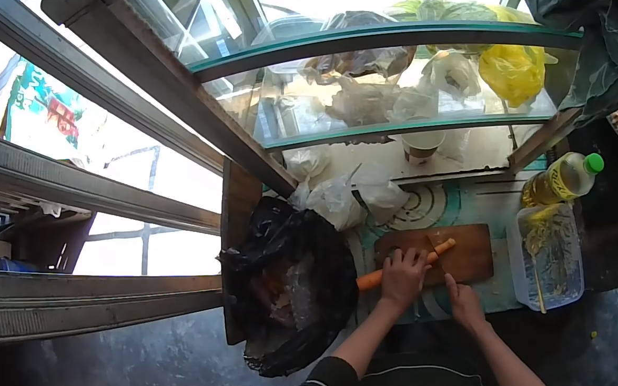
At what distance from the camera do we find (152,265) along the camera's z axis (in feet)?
5.367

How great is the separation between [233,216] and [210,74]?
32.0 centimetres

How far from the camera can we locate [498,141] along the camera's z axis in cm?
57.7

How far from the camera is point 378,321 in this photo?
47.4 centimetres

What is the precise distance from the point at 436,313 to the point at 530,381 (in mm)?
275

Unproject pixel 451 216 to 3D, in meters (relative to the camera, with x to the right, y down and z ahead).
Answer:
(0.284, 0.045, 0.604)

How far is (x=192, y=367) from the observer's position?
56.32 inches

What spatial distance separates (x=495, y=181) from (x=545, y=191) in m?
0.122

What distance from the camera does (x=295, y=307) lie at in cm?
50.5

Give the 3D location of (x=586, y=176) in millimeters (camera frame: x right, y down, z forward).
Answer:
(441, -37, 380)

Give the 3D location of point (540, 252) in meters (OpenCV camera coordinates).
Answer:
(0.472, 0.117, 0.533)

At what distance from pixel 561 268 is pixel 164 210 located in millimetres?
737

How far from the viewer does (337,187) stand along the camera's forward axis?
0.433 m

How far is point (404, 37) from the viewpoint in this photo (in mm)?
245

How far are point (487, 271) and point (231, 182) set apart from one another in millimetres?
519

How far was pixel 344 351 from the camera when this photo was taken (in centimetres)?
41.4

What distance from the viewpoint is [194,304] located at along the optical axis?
1.418 ft

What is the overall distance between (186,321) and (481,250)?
1.429 metres
